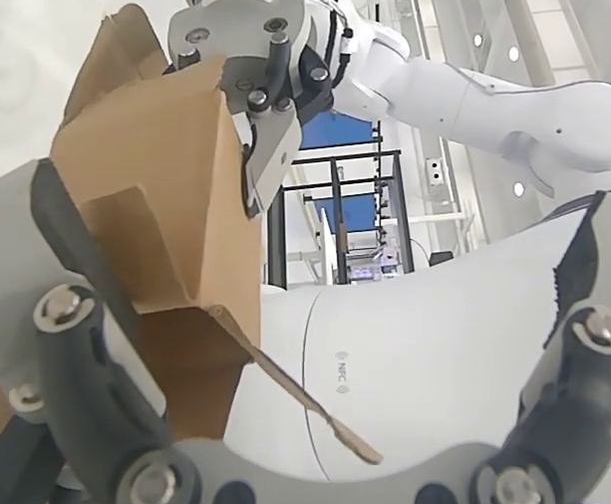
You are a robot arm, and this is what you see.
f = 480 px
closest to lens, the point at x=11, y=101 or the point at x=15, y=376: The point at x=15, y=376
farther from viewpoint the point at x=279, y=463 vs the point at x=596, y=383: The point at x=279, y=463
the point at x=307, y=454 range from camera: 496 millimeters
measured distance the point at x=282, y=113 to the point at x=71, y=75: 358 millimeters
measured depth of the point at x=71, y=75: 461 millimeters
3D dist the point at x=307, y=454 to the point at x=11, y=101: 411 millimeters
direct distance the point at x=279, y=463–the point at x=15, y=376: 461 millimeters
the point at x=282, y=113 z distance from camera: 205 millimeters
